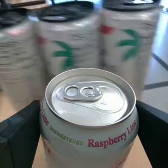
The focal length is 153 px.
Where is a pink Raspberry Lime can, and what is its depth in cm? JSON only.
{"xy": [89, 117], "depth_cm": 7.9}
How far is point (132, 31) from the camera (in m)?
0.130
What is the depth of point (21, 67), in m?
0.140
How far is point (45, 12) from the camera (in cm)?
14.4
